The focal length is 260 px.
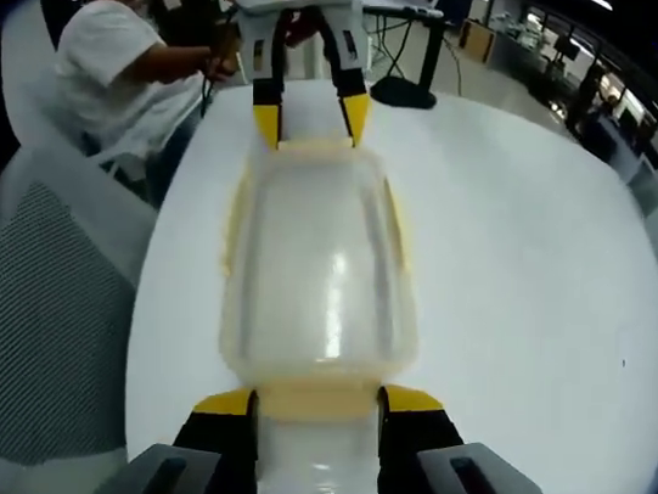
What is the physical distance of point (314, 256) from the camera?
0.659ft

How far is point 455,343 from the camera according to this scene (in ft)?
0.565

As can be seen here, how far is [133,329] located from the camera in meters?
0.163

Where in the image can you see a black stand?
(403,89)

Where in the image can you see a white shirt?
(117, 65)

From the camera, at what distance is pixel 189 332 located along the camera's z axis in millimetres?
168

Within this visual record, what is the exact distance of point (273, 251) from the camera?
0.201 meters

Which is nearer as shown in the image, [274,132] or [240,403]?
[240,403]

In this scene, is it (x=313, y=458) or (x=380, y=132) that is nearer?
(x=313, y=458)

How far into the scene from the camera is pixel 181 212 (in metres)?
0.223

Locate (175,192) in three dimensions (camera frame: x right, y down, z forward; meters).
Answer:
(-0.162, -0.061, 0.236)

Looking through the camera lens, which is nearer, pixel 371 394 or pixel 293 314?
pixel 371 394

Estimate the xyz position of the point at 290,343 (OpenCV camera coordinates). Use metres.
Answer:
(-0.027, 0.067, 0.168)

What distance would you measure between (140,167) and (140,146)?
0.052 m

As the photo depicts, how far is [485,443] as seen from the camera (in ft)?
0.426

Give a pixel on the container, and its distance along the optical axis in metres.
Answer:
(318,271), 0.194 metres

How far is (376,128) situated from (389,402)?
29.8 centimetres

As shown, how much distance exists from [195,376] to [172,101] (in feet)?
2.232

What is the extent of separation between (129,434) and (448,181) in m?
0.391

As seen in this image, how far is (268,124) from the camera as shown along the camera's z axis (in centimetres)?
19.3
